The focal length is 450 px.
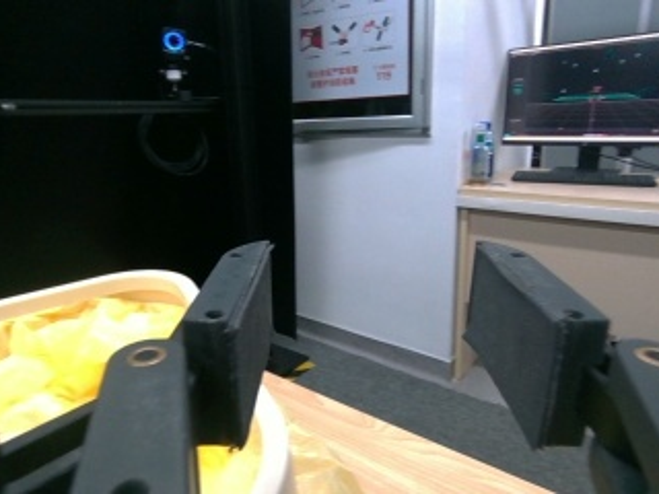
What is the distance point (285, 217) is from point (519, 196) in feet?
2.608

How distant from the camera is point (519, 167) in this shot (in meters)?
2.039

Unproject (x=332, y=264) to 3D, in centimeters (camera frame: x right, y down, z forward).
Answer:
(1.3, 7.4, 190.7)

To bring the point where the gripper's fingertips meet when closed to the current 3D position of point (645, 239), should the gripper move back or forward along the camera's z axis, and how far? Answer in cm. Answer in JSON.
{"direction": "forward", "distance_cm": 109.6}

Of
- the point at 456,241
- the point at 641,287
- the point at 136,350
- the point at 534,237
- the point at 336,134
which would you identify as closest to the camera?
the point at 136,350

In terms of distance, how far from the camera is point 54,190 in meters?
1.266

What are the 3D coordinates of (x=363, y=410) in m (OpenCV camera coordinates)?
(0.117, 0.565, 1.539)

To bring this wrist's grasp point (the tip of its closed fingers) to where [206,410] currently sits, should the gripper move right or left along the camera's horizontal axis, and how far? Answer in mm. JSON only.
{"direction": "left", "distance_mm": 31}

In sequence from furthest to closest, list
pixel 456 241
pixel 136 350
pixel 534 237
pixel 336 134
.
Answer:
pixel 336 134
pixel 456 241
pixel 534 237
pixel 136 350

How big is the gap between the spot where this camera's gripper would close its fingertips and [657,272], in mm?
1417

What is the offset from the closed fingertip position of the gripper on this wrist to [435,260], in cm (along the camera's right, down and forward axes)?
(37.0, 3.9, 148.7)

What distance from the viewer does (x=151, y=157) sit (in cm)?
147.0

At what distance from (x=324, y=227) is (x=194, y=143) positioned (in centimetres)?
61.3

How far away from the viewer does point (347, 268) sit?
73.47 inches

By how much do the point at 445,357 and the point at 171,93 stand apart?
134.1cm

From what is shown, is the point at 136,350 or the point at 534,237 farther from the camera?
the point at 534,237

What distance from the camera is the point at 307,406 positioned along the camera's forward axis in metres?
0.621

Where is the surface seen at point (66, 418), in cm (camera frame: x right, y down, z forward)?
(-4.1, 2.7, 7.0)

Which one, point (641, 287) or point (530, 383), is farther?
point (641, 287)

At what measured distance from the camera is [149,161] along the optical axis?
147.5cm

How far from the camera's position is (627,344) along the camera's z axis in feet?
0.219

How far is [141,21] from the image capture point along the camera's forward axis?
4.461ft

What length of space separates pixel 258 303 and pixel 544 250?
1464 millimetres

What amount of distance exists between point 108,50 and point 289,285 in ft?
3.184

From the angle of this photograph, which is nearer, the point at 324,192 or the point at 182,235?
the point at 182,235

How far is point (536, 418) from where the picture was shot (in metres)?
0.077

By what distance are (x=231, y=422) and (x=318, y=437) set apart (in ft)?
1.708
